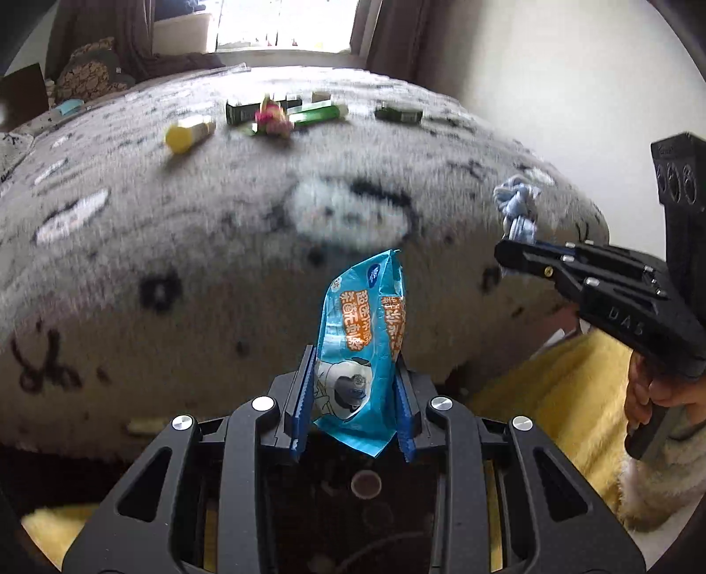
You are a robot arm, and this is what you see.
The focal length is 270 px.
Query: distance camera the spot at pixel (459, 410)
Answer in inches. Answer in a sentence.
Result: It's 2.8 inches away.
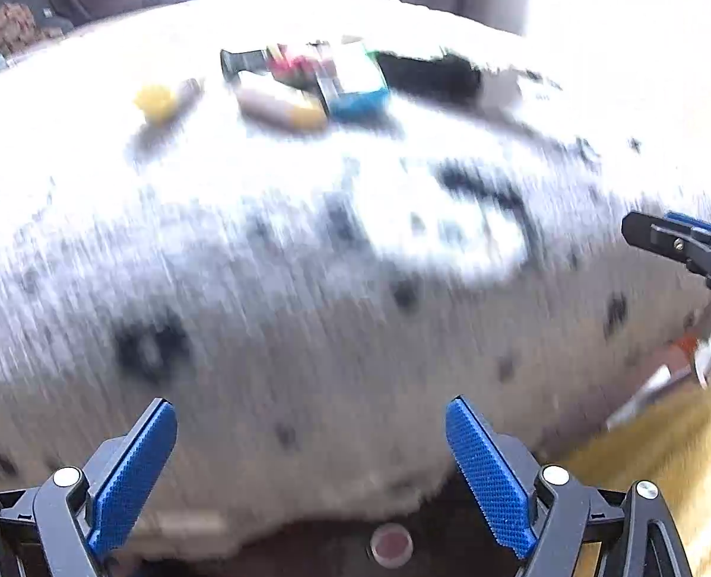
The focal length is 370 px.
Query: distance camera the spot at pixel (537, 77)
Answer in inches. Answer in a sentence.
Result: It's 18.8 inches away.
